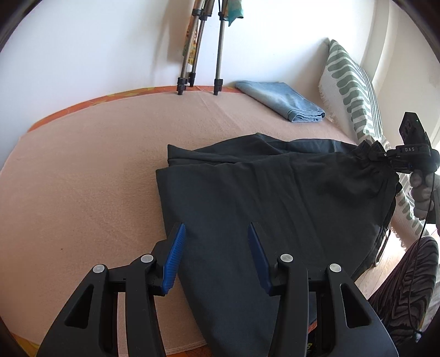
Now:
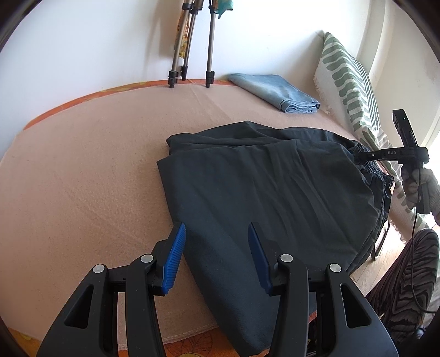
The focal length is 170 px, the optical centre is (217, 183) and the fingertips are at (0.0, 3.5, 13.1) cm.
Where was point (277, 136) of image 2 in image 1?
[287, 149]
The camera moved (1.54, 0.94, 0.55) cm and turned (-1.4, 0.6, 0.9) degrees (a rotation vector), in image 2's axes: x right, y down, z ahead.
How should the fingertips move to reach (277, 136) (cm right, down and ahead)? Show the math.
Same point in image 1: (287, 149)
Lens distortion: small
Corrected for the turn = (287, 149) rotated by (1.4, -0.6, -0.9) degrees = (285, 144)
Shift in x = 285 - 277 = 8 px, too small to triangulate
Depth ≈ 25.1 cm
Right of the camera ≈ 9.6 cm
Down from the camera ≈ -7.5 cm
Offset = (right, down, depth) - fingertips = (9.6, -7.5, 25.1) - (0.0, 3.5, 13.1) = (9.6, -11.0, 12.0) cm
Would the fingertips close on that exact spot? no
